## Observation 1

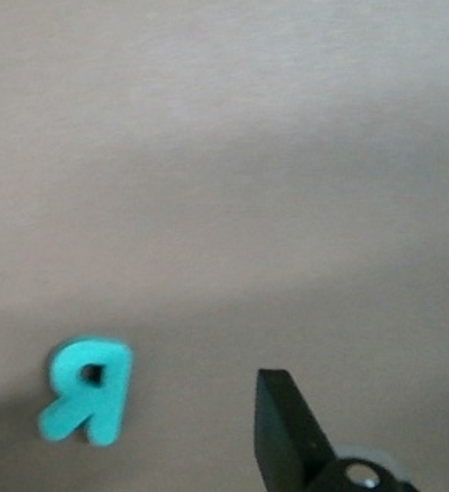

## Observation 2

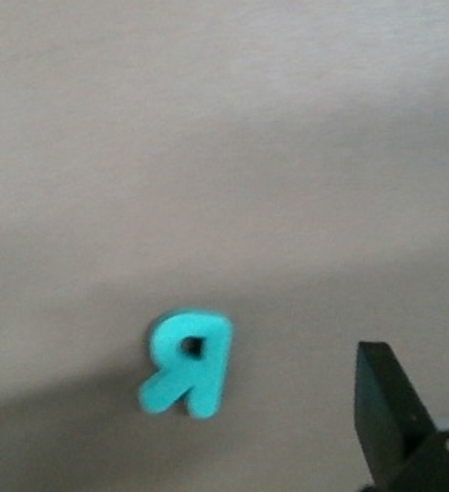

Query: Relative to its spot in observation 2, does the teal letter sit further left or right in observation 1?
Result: left
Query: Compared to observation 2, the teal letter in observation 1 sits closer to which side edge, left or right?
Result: left
